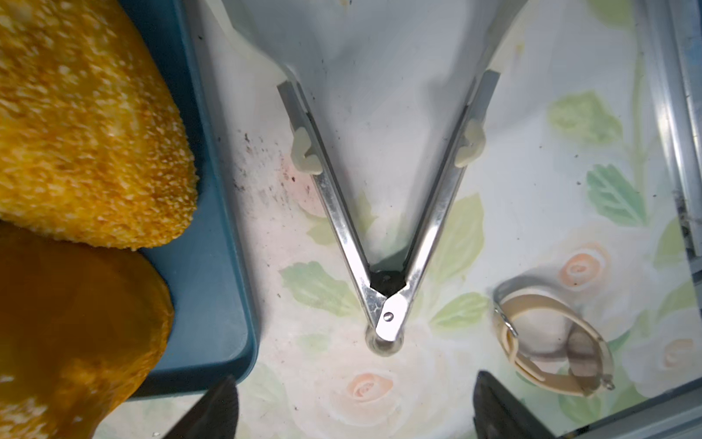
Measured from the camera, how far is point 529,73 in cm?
14.8

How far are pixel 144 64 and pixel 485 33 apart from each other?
0.152 metres

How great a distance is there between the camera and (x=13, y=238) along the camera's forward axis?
0.418 feet

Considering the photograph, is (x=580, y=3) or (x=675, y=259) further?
(x=675, y=259)

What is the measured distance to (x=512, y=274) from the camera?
0.178m

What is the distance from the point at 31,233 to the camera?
13.2 centimetres

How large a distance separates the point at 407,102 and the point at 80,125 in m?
0.136

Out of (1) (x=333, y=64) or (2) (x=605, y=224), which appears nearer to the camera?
(1) (x=333, y=64)

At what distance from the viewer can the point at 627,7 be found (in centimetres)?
14.1

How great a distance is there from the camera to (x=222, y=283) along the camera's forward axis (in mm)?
174

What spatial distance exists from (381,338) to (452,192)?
0.088m

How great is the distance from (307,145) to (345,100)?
3.6cm

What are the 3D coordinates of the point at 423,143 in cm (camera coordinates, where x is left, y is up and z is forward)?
(-3.9, 3.7, 15.7)

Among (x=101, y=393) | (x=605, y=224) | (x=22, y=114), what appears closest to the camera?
(x=22, y=114)

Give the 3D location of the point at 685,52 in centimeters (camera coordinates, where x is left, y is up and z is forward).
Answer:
(-16.5, 7.7, 14.6)

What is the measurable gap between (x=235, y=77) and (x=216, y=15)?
1.47 inches

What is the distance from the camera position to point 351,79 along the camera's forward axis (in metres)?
0.148

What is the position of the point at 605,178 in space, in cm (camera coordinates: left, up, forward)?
(-14.1, 2.1, 16.3)

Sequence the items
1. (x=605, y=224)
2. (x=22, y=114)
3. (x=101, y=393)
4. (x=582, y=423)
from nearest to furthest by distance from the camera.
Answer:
1. (x=22, y=114)
2. (x=101, y=393)
3. (x=605, y=224)
4. (x=582, y=423)

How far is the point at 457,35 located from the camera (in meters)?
0.143

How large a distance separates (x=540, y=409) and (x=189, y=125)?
281 millimetres

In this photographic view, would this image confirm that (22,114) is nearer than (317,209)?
Yes

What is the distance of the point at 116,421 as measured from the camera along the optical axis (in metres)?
0.208
